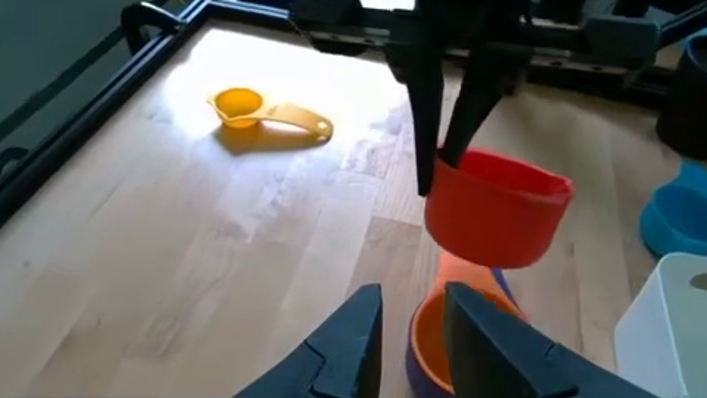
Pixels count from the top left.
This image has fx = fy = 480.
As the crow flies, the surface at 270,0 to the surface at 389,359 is 55.1 centimetres.
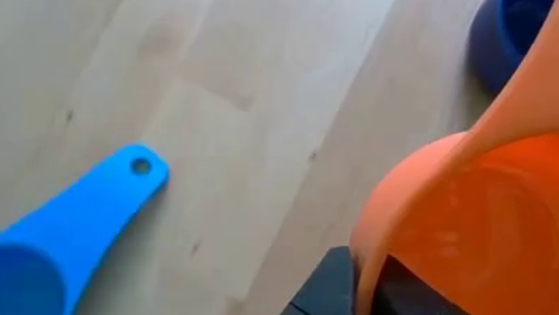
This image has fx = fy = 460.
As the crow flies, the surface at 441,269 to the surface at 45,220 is 19.3 centimetres.
